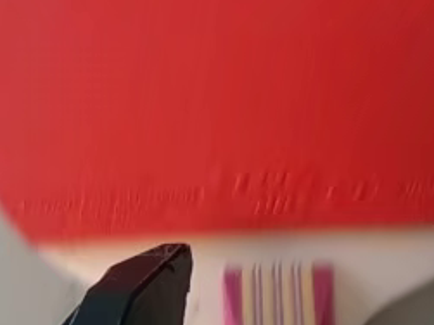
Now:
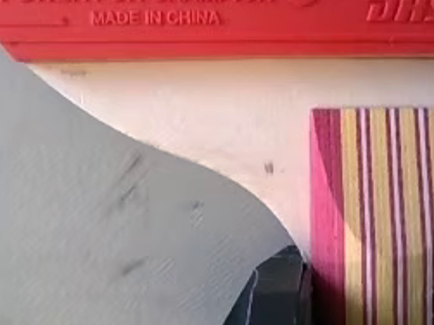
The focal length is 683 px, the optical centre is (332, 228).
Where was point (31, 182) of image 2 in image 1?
[3, 303]
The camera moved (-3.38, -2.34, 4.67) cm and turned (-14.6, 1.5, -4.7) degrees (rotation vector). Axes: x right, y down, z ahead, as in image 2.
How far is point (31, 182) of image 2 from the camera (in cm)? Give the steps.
Match in image 1: (3, 303)
Lens distortion: small
Corrected for the turn = (3, 303) rotated by (14.6, -1.5, 4.7) degrees = (-21, 99)
Disparity in y = 99 - 182 = -83 px
Pixels from centre = 99 - 228 = -129 px
Depth = (focal length · move down - pixels from centre · move ahead) / disparity = (683 · (-2.34) - (-129) · 4.67) / (-83) = (-1598.22 - (-602.43)) / (-83) = -995.79 / (-83) = 12.0 cm
